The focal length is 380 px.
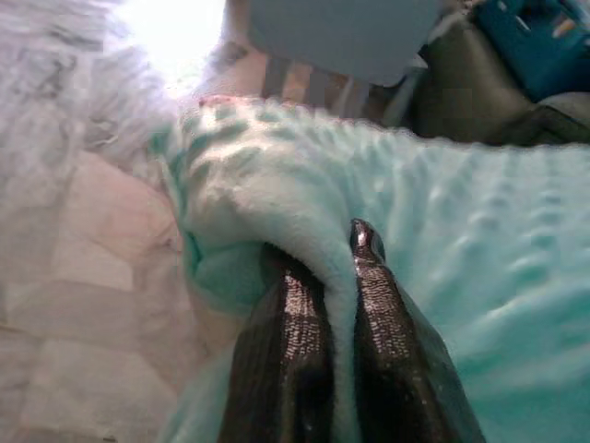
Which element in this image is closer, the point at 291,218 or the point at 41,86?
the point at 291,218

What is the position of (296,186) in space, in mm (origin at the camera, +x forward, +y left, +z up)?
(90, 1, 8)

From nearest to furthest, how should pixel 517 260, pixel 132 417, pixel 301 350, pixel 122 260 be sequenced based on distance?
pixel 301 350 < pixel 517 260 < pixel 132 417 < pixel 122 260

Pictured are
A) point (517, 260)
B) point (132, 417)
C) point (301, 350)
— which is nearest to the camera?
point (301, 350)

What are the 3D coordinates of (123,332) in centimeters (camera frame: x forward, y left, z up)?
(76.8, 36.2, -23.2)

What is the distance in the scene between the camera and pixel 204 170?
11.7cm

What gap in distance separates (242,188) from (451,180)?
0.337ft

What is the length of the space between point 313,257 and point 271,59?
0.701 meters

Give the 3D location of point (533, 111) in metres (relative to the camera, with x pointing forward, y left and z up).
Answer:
(0.835, -0.526, 0.245)

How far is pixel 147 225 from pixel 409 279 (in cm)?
88.4

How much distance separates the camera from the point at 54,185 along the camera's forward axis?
89.1 cm

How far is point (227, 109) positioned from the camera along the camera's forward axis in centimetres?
15.2

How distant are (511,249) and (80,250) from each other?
90.4 centimetres

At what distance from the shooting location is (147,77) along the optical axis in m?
1.223

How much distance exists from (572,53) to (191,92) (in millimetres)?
1053

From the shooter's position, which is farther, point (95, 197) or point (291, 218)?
point (95, 197)

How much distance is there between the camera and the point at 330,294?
0.224 ft

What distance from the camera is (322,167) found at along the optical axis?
109 mm

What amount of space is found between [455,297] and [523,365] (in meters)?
0.023

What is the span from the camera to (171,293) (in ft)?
2.720

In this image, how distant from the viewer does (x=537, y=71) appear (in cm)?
91.5

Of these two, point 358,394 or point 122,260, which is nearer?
point 358,394

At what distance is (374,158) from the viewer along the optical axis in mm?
150
